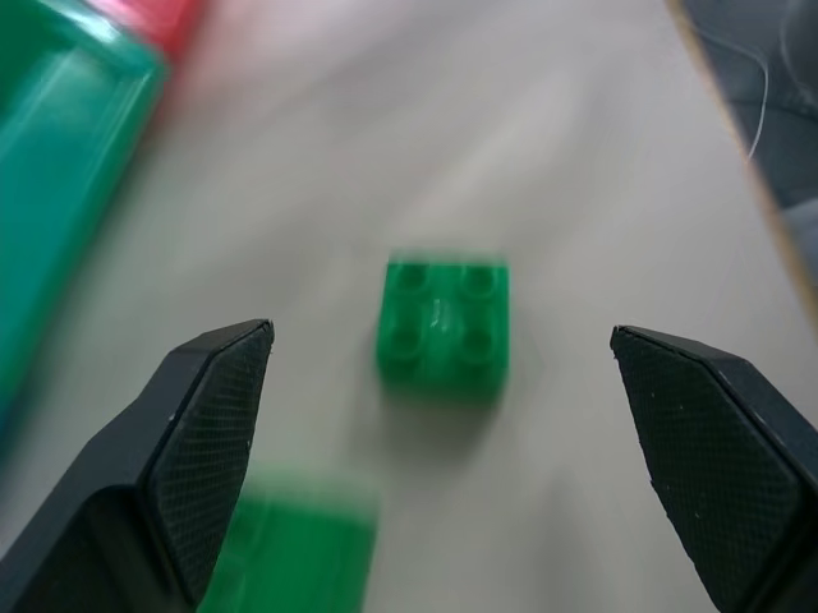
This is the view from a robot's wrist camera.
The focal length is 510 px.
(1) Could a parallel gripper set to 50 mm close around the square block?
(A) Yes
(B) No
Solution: (A)
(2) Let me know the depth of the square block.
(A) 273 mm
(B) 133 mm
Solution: (B)
